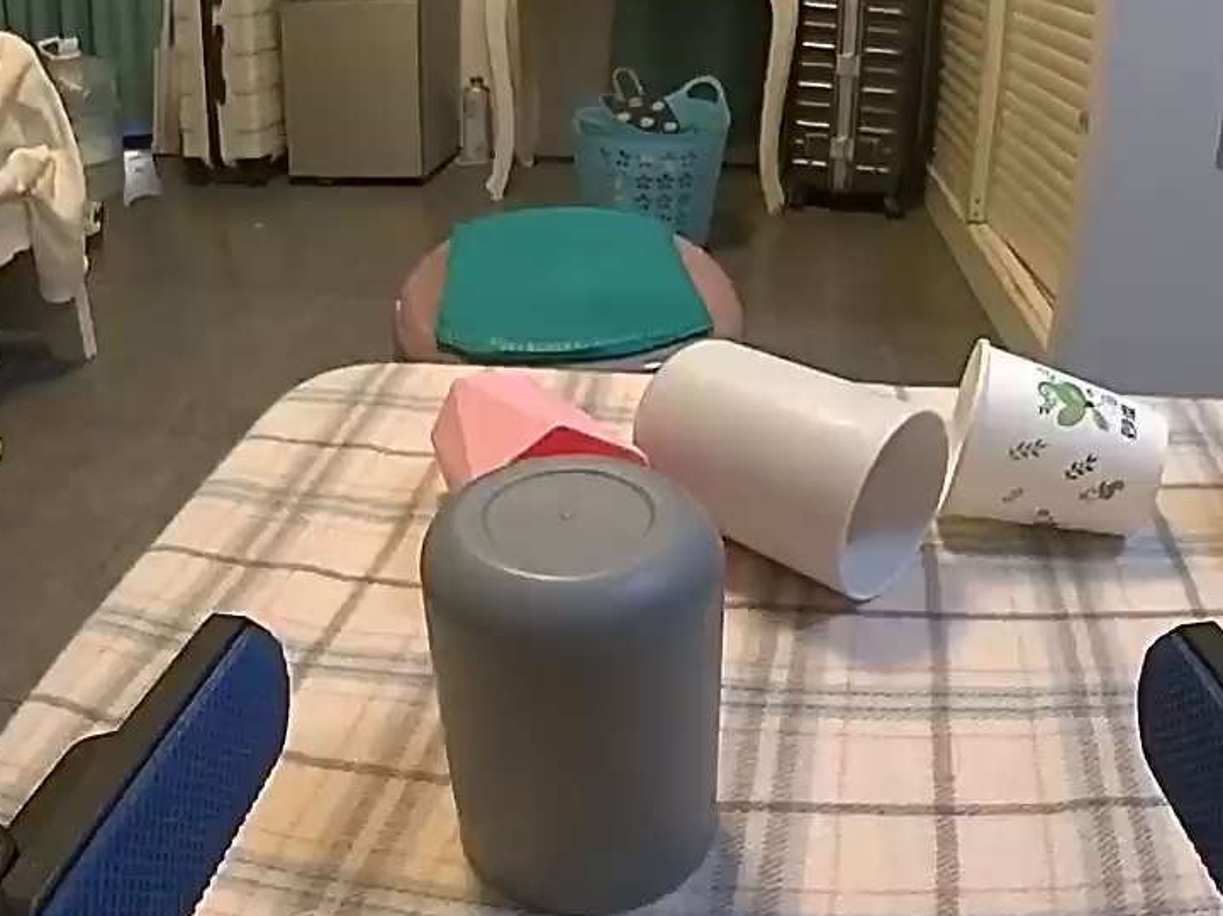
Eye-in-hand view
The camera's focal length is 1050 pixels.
Prompt: Direction check: does moving the leaf-print cup located at (1055, 445) to the white cup located at (801, 470) mean going left or right in the image?
(A) right (B) left
Response: B

Prompt: Along the camera's axes, how far is it from the leaf-print cup located at (1055, 445) to the green cushion located at (564, 284) in each of left/right, up/down and forward/back?
(A) right by 0.239 meters; up by 0.079 meters; forward by 0.396 meters (B) right by 0.239 meters; down by 0.079 meters; forward by 0.396 meters (C) left by 0.239 meters; down by 0.079 meters; forward by 0.396 meters (D) left by 0.239 meters; up by 0.079 meters; forward by 0.396 meters
Response: D

Prompt: To bring the green cushion located at (564, 284) over to the grey cup located at (572, 682), does the robot need to move it down or up in the image?
(A) down (B) up
Response: A

Prompt: Is the width of the grey cup located at (572, 682) over 0.1 meters?
(A) Yes (B) No
Response: B

